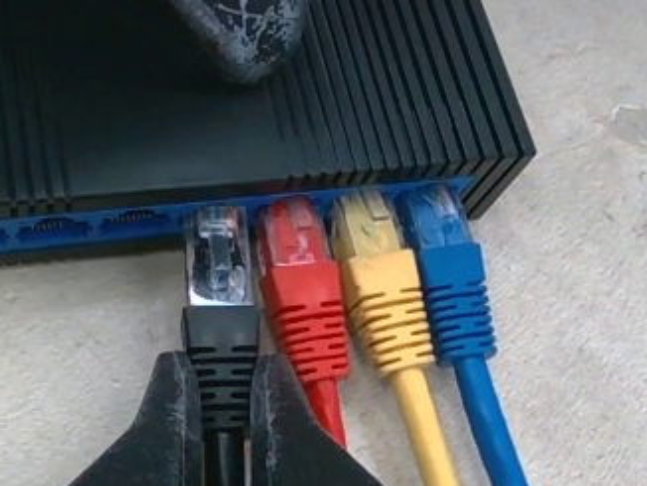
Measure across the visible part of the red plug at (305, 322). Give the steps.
True span: about 1.3 cm
Edge pixels: (273, 327), (344, 318)
Apparent span = sqrt((344 - 273)^2 + (327 - 318)^2) = 72 px
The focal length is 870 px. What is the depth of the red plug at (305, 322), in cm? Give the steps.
Distance from the camera = focal length * true span / apparent span = 870 * 1.3 / 72 = 15.7 cm
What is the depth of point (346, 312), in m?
0.166
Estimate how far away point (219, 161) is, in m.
0.150
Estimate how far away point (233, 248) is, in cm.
15.2
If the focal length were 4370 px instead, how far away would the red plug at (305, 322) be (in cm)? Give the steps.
Distance from the camera = focal length * true span / apparent span = 4370 * 1.3 / 72 = 78.9 cm
